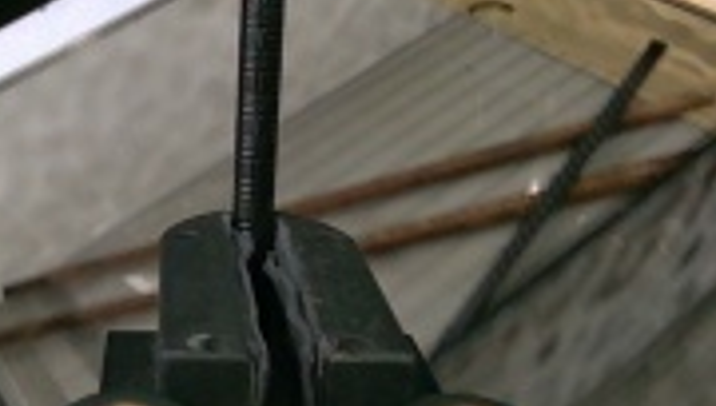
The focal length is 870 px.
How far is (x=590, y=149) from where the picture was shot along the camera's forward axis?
1.027ft

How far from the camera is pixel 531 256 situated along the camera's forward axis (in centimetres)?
28.5

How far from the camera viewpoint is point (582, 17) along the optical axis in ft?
1.170

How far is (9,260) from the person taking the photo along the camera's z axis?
0.913 feet

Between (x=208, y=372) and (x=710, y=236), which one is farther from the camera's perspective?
(x=710, y=236)

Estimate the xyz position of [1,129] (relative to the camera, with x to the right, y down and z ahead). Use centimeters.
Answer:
(-10.9, -2.3, 25.1)

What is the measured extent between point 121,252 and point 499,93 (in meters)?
0.153

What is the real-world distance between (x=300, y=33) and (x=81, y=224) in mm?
106

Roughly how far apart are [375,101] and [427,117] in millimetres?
21

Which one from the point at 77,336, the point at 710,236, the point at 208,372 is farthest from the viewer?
the point at 77,336

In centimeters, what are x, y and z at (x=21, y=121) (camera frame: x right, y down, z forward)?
(-10.3, -2.6, 25.5)

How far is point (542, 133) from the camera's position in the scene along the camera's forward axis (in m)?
0.324

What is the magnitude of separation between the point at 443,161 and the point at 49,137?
0.445 ft

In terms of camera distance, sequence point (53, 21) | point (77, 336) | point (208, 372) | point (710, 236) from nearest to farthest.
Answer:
point (208, 372), point (710, 236), point (77, 336), point (53, 21)

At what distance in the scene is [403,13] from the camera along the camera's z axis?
0.358 metres

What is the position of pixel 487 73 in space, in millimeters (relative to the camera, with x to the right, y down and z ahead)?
(47, -50, 352)

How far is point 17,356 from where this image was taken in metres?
0.265

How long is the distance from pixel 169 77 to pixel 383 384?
0.765ft

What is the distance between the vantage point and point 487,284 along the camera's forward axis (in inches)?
10.84

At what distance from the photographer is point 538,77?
0.348 metres

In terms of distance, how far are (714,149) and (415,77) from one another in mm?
158

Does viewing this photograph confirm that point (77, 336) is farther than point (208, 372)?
Yes
